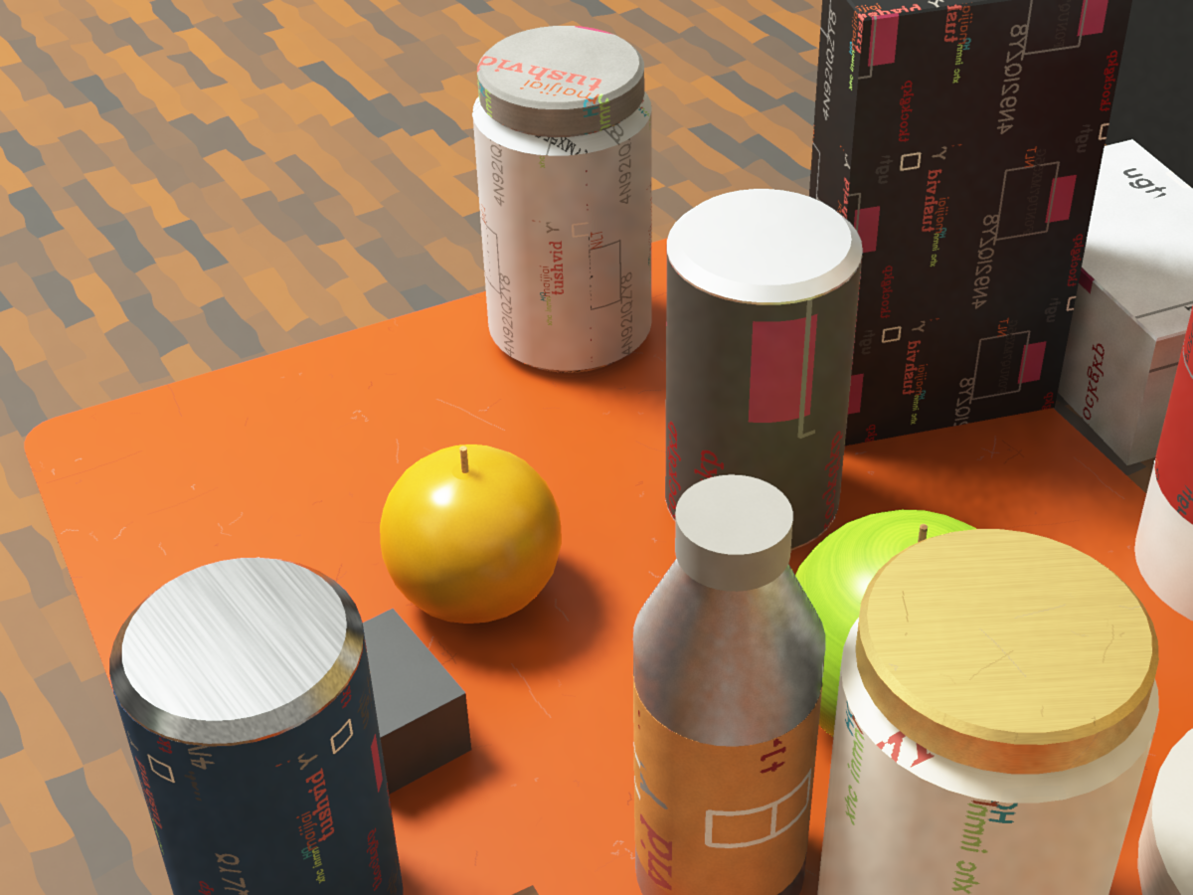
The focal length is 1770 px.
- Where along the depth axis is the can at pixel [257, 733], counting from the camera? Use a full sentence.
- The range from the camera to the can at pixel [257, 733] is 43.9 centimeters.
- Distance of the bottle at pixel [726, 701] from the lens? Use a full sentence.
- The distance between the lens and the bottle at pixel [726, 701] is 46.1 centimeters.
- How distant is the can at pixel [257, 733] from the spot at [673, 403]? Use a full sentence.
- A string stretched from the spot at [673, 403] to the can at pixel [257, 733] would measure 23.6 centimeters.
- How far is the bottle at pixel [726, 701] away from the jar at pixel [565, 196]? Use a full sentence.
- The distance from the bottle at pixel [726, 701] to the jar at pixel [565, 196] is 27.3 centimeters.
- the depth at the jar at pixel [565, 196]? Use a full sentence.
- From where the picture was taken, the jar at pixel [565, 196] is about 67.6 centimeters away.
